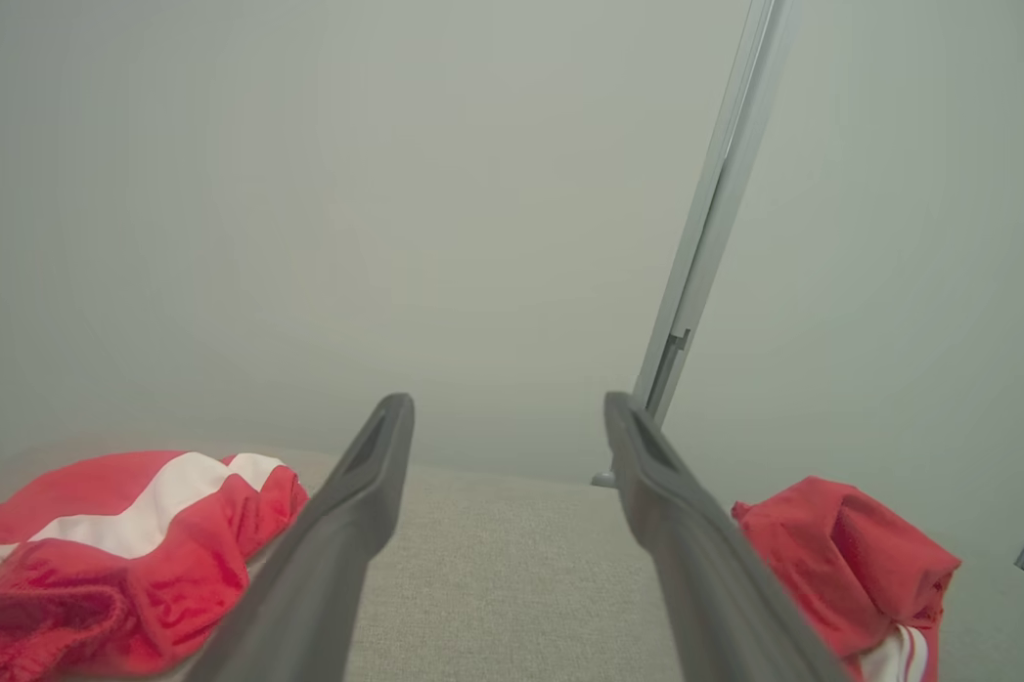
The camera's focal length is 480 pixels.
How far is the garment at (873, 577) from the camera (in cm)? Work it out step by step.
Actual size: about 13.2 cm
Edge pixels: (801, 481), (936, 661)
Size in pixels = sqrt((936 - 801)^2 + (661 - 481)^2) = 225 px
Distance = focal length * actual size / size in pixels = 480 * 13.2 / 225 = 28.2 cm
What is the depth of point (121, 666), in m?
0.210
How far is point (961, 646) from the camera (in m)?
0.355
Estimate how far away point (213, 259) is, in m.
0.607
